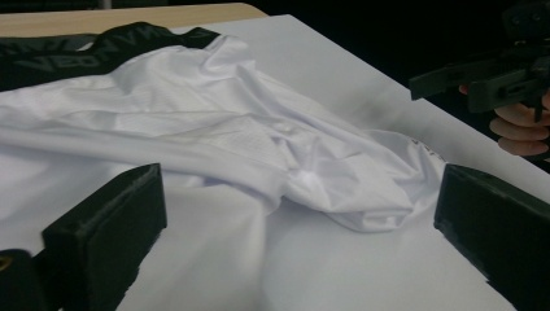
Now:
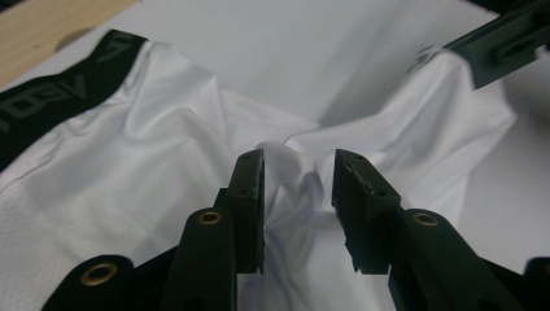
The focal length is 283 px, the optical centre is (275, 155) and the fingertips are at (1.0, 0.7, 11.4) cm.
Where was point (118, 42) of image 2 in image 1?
[203, 32]
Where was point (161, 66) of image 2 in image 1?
[232, 42]
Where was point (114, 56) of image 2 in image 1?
[200, 37]
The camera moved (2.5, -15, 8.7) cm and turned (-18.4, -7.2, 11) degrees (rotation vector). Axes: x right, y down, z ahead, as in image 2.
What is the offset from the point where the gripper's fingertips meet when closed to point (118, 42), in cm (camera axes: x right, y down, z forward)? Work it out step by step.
Match in image 1: (203, 32)
Lens distortion: small
Corrected for the turn = (203, 32) rotated by (18.4, 7.2, -11) degrees = (193, -74)
Parallax in y = -74 − 42 = -116 px
Pixels from centre = -74 − 155 = -229 px
Depth = (focal length × move down − pixels from centre × move ahead) ÷ parallax = (283 × (-15) − (-229) × 8.7) ÷ (-116) = (-4245 − (-1992.3)) ÷ (-116) = -2252.7 ÷ (-116) = 19.4 cm
Right of the camera ≈ -10.9 cm
Down from the camera ≈ -7.9 cm
Offset = (right, down, depth) − fingertips = (-10.9, -7.9, 19.4) − (1.0, 0.7, 11.4) = (-11.9, -8.6, 8.0) cm
Would the fingertips close on that exact spot? no
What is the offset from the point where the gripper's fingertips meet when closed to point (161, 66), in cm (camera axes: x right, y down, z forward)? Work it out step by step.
Match in image 1: (232, 42)
Lens distortion: small
Corrected for the turn = (232, 42) rotated by (18.4, 7.2, -11) degrees = (229, -70)
Parallax in y = -70 − 66 = -136 px
Pixels from centre = -70 − 155 = -225 px
Depth = (focal length × move down − pixels from centre × move ahead) ÷ parallax = (283 × (-15) − (-225) × 8.7) ÷ (-136) = (-4245 − (-1957.5)) ÷ (-136) = -2287.5 ÷ (-136) = 16.8 cm
Right of the camera = (x − centre x) × depth ÷ focal length = (161 − 275) × 16.8 ÷ 283 = -6.8 cm
Down from the camera = (y − centre y) × depth ÷ focal length = (66 − 155) × 16.8 ÷ 283 = -5.3 cm
Offset = (right, down, depth) − fingertips = (-6.8, -5.3, 16.8) − (1.0, 0.7, 11.4) = (-7.8, -6.0, 5.4) cm
Would the fingertips close on that exact spot? no
